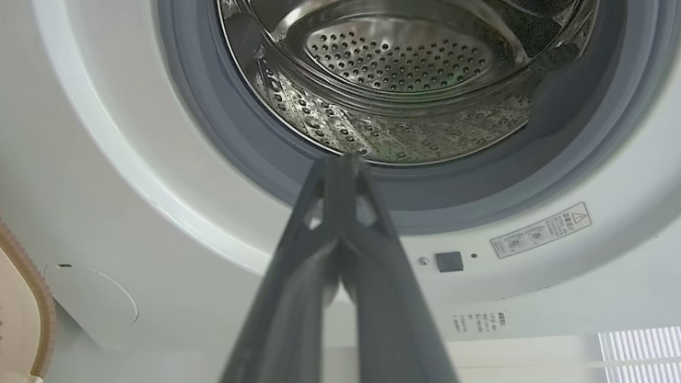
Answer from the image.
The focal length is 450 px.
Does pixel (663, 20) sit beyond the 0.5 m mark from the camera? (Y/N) N
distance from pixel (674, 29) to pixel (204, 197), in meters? ~0.385 m
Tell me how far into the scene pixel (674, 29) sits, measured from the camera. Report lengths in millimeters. ~269 mm
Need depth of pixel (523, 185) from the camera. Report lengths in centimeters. ~36.1 cm
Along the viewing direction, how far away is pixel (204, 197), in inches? ~16.7 in
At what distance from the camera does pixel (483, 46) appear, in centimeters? ~69.6 cm
